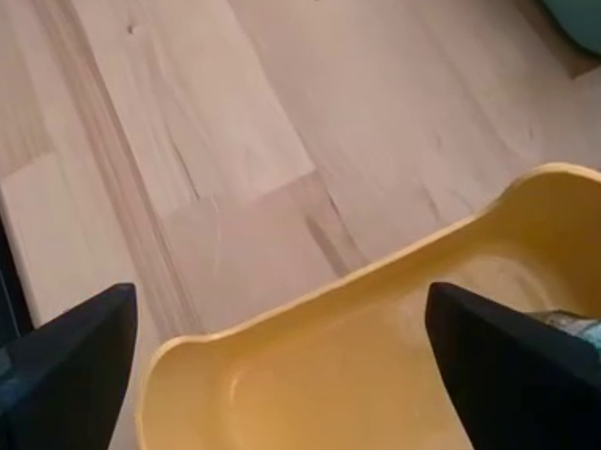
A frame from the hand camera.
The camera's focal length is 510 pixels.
Operator: What is the distance between the yellow tray at (372, 391) and the spot at (27, 419), measured point to point, in cm?
Robot: 22 cm.
Operator: What is the distance between the spot at (430, 2) and the spot at (195, 375), measured point to point, in cm?
Robot: 24 cm.
Operator: What is the distance between the spot at (168, 199) and the spot at (473, 141), measured point to point, in cm?
Robot: 17 cm.
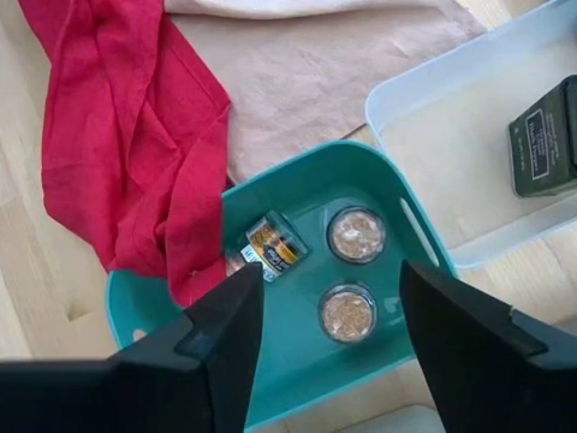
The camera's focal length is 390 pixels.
Operator: What is the distance between the spot at (260, 95) and the teal tray at (148, 315), measured point to point, in cm?
Robot: 20 cm.
Operator: What is the distance between the spot at (251, 233) and the spot at (35, 276), measured point to point, in cm?
Robot: 22 cm.
Operator: What is the distance between the spot at (60, 27) and the spot at (89, 313), measured point to point, in cm?
Robot: 26 cm.
